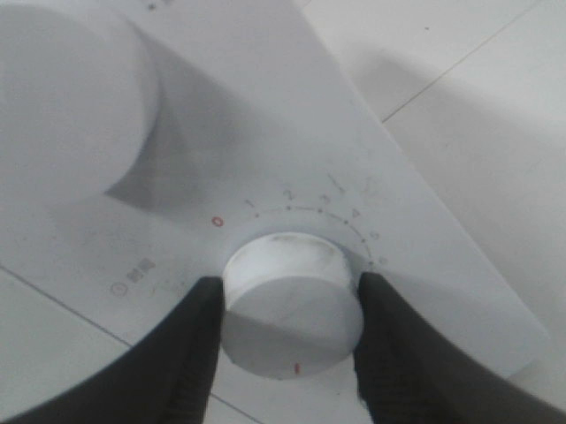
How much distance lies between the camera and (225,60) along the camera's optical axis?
92mm

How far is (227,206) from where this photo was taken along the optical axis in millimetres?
105

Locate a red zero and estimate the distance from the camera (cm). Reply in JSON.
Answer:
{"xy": [217, 222], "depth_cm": 10.7}

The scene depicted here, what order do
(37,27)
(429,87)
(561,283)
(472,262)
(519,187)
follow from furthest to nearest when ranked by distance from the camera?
1. (429,87)
2. (519,187)
3. (561,283)
4. (472,262)
5. (37,27)

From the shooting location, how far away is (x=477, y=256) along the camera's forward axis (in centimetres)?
12.8

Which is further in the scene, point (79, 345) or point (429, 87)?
point (429, 87)

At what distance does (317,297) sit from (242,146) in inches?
1.49

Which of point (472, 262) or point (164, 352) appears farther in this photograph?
point (472, 262)

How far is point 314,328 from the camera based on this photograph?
102 mm

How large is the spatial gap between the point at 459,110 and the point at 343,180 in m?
0.252

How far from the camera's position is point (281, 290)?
9.8 centimetres

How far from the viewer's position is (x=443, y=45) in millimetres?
409

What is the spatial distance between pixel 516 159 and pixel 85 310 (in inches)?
9.27

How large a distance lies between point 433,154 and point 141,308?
24.4 centimetres

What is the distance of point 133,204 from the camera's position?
10.5cm

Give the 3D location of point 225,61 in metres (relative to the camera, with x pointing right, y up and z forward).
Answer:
(-0.012, 0.028, 0.092)

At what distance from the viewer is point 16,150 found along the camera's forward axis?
0.267 feet

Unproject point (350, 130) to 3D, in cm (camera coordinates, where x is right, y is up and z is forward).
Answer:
(1.6, 1.5, 10.3)
